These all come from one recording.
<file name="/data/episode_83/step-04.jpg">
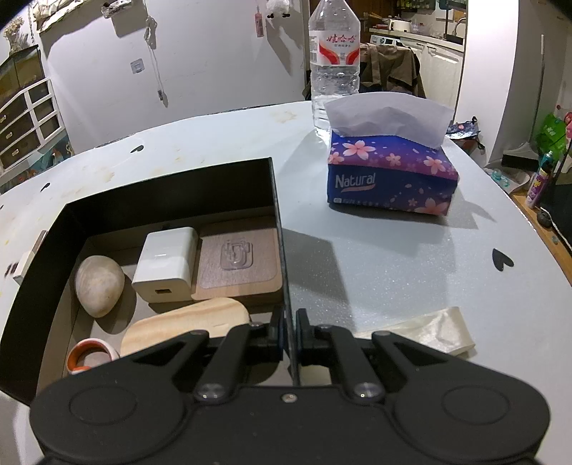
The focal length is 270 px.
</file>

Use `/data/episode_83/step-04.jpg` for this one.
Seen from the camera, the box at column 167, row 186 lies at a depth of eighteen centimetres.
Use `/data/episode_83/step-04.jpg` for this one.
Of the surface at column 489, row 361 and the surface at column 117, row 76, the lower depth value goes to the surface at column 489, row 361.
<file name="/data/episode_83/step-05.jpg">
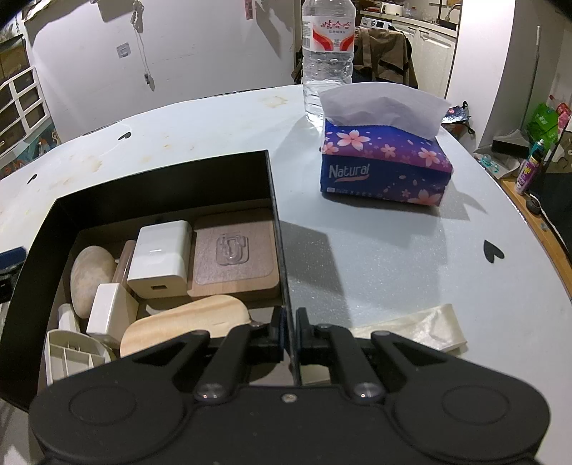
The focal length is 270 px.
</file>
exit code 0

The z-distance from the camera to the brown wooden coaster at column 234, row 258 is eighteen centimetres.
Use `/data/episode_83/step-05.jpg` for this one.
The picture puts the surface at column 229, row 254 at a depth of eighteen centimetres.
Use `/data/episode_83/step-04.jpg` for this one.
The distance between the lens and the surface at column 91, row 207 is eighteen centimetres.
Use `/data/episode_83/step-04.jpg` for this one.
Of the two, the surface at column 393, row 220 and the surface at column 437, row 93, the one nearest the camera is the surface at column 393, row 220.
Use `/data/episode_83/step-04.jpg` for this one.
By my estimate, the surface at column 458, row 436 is three centimetres from the camera.
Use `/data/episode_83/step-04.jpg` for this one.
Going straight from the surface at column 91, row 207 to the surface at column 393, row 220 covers twenty-seven centimetres.
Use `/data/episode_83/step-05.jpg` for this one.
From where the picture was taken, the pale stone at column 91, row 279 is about sixteen centimetres away.
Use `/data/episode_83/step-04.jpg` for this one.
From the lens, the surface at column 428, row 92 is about one hundred fifty-three centimetres away.
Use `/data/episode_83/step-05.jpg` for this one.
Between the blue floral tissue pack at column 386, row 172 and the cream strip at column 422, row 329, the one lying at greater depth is the blue floral tissue pack.
